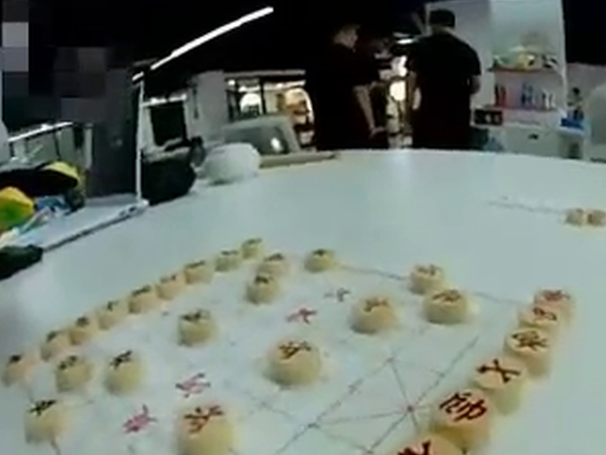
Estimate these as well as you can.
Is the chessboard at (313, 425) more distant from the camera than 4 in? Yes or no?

yes

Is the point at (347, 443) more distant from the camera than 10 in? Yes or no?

no

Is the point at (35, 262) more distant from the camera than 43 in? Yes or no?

no

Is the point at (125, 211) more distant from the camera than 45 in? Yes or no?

no

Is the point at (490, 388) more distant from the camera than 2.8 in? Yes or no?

yes

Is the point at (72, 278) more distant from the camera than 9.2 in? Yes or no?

yes

